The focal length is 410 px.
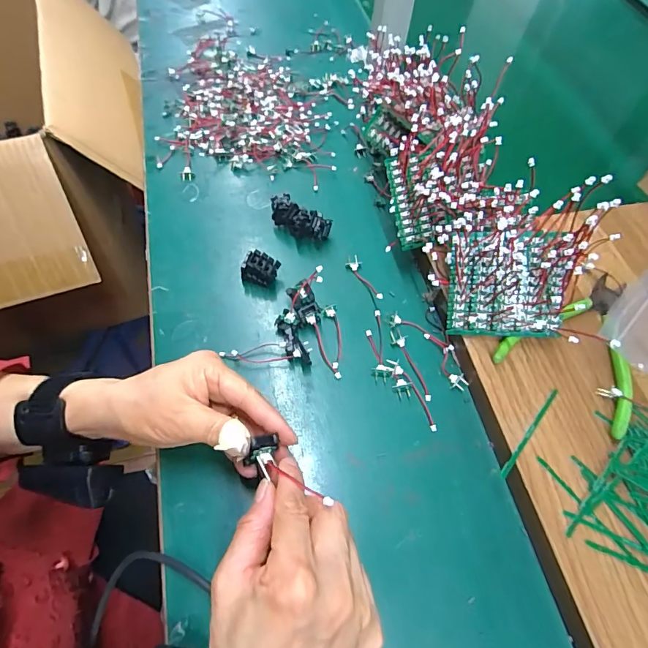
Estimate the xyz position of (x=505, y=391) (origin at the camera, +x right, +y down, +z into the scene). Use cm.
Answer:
(14.1, 5.3, 32.3)

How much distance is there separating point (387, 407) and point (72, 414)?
0.231 m

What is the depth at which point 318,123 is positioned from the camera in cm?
50.2

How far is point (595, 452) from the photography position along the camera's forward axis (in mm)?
300

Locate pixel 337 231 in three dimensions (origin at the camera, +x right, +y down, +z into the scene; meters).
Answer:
(0.014, -0.096, 0.431)

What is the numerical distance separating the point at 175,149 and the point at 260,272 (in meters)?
0.213

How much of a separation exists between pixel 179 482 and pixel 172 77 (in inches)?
19.98

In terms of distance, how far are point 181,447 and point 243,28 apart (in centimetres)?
60.4

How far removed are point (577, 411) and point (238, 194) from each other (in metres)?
0.378

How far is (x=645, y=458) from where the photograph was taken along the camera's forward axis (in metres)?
0.294

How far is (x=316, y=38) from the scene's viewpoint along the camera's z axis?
1.992 feet

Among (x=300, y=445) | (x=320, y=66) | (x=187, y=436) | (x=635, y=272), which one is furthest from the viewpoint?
(x=320, y=66)

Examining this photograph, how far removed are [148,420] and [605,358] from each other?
35.3 centimetres

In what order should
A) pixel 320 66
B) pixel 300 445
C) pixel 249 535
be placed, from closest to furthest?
pixel 249 535, pixel 300 445, pixel 320 66

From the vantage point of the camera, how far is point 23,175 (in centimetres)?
46.5

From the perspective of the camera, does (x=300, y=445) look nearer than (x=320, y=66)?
Yes

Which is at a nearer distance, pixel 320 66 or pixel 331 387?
pixel 331 387

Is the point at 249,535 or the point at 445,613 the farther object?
the point at 445,613

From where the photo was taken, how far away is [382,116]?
0.424m

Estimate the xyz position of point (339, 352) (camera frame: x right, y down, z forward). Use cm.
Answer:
(1.4, 2.5, 36.3)

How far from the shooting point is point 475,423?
0.335 meters

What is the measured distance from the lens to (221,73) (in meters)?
0.540

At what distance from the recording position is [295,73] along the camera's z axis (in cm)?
55.9
